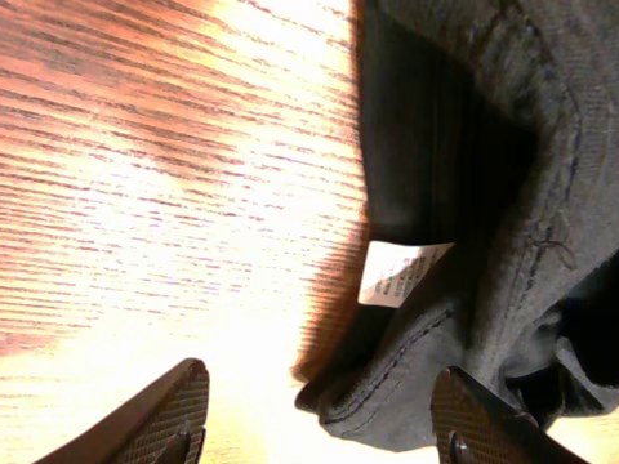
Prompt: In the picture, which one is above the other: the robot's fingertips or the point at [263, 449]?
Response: The robot's fingertips appear above the point at [263, 449] in the picture.

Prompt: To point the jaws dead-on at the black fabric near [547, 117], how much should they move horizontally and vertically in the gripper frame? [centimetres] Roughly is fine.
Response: To center the black fabric near [547, 117] on the tool axis, the gripper moves 5cm right and 5cm up.

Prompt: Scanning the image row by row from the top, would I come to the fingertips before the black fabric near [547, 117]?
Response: No.

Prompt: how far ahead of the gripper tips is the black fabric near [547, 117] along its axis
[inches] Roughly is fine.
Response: In the pointing direction, the distance still to close between the jaws and the black fabric near [547, 117] is 1in.

